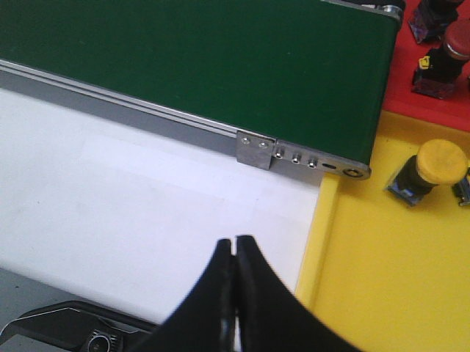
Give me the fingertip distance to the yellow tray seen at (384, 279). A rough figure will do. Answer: 0.26 m
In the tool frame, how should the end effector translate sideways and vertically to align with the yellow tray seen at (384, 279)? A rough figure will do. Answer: Right: 0.13 m, down: 0.14 m
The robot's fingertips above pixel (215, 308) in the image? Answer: Yes
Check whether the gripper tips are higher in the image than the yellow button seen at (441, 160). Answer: No
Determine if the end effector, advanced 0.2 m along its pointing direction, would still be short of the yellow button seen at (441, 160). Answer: No
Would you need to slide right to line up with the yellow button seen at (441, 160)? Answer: Yes
